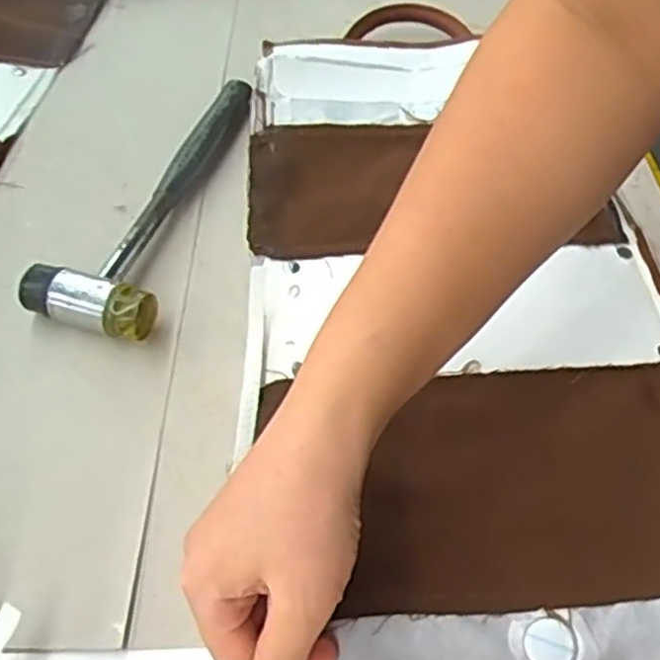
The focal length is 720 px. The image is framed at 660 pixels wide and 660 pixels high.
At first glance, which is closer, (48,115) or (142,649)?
(142,649)

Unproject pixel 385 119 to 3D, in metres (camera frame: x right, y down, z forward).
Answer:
(0.040, -0.150, 0.510)

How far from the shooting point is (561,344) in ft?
1.267

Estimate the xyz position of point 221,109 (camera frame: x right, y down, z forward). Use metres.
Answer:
(-0.076, -0.155, 0.503)

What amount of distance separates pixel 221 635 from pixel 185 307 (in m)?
0.199

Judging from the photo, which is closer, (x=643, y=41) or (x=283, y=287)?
(x=643, y=41)

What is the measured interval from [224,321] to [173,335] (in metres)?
0.029

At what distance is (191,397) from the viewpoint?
367 millimetres

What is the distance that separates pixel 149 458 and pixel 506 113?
8.76 inches

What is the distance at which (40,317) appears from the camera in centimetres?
39.1

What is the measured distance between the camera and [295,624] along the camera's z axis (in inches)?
9.47

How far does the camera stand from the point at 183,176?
0.457 m

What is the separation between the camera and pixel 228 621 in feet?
0.844

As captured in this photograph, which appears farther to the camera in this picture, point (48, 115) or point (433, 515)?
point (48, 115)

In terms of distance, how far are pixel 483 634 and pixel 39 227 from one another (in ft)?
1.122

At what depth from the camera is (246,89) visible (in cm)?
51.5

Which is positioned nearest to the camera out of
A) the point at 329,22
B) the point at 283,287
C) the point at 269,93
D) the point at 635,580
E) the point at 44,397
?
the point at 635,580

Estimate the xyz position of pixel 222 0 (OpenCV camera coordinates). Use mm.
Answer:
(-95, -293, 639)

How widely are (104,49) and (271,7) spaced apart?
15.4cm

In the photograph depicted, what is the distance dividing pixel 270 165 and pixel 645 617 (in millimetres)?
335

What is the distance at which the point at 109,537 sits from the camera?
31.9 centimetres

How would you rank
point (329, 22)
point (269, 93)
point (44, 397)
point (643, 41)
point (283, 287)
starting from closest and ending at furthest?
point (643, 41) → point (44, 397) → point (283, 287) → point (269, 93) → point (329, 22)

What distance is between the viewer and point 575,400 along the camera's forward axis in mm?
367
